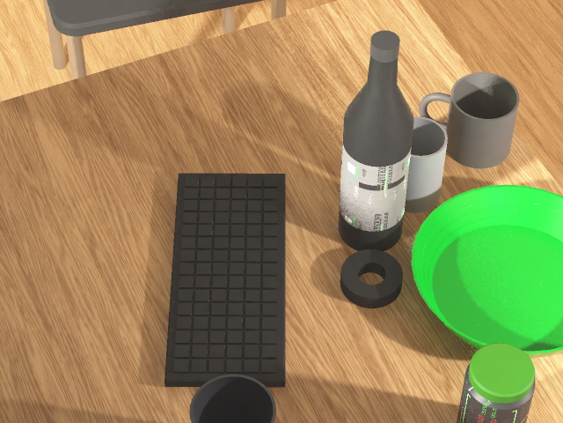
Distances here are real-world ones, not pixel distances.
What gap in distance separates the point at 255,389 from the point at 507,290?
1.147 ft

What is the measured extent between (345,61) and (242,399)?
581 millimetres

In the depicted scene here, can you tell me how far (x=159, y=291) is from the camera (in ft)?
5.34

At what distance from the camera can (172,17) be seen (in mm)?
2537

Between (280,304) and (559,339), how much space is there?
12.30 inches

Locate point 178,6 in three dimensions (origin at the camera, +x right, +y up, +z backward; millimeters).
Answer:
(-183, 363, -2527)

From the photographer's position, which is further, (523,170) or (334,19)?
(334,19)

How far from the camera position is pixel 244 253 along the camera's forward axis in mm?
1641

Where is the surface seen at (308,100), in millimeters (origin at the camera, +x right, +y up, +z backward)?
(34, 142, -1825)

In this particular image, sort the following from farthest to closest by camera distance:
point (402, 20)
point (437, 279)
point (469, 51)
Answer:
1. point (469, 51)
2. point (402, 20)
3. point (437, 279)

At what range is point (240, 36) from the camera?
190.2 cm

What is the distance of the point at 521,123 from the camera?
2978mm

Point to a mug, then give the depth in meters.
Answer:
(472, 132), 1.706 meters

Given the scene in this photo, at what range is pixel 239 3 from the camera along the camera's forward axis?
255.9 centimetres

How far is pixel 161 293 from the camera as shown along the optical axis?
1.62 m

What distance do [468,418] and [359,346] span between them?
0.18 meters

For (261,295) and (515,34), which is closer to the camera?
(261,295)

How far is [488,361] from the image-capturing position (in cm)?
140.7

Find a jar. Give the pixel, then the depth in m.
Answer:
[497,386], 1.388 m
